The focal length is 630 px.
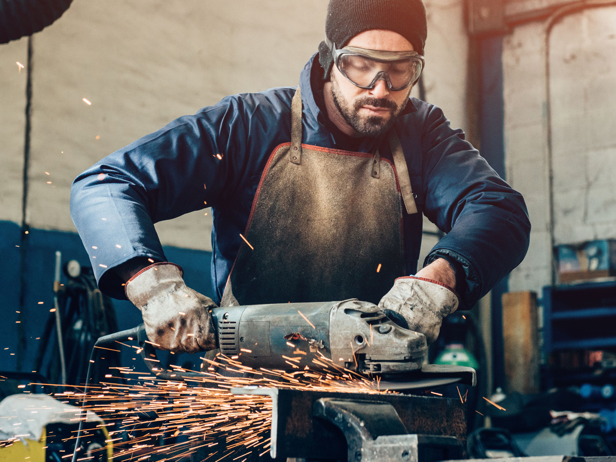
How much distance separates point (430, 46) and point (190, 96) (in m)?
2.73

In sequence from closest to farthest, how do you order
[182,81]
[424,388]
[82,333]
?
[424,388]
[82,333]
[182,81]

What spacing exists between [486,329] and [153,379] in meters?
4.78

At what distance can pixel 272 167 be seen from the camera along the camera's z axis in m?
1.93

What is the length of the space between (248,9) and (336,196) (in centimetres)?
289

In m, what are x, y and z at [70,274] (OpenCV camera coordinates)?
(-1.17, 0.21, 3.13)

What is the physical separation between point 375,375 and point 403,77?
3.02 ft

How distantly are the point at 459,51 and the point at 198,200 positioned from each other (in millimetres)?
4992

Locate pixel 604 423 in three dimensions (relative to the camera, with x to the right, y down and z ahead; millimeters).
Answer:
(1934, 1251, 4133)

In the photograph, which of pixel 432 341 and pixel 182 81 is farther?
pixel 182 81

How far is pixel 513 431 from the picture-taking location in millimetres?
4184

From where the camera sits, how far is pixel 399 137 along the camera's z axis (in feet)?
6.78

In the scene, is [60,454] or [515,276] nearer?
[60,454]

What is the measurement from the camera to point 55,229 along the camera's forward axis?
3377 millimetres

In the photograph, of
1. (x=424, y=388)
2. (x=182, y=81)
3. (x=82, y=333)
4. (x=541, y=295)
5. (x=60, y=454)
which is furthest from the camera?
(x=541, y=295)

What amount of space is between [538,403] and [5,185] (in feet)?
12.2

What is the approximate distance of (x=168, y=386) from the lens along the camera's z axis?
170 centimetres

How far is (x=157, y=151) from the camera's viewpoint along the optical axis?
180 centimetres

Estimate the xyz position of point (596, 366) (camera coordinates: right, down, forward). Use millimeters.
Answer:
(2221, 1042, 4879)

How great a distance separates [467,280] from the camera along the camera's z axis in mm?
1714

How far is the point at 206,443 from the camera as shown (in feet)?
5.00

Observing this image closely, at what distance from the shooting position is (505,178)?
6012 mm

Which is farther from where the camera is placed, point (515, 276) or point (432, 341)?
point (515, 276)
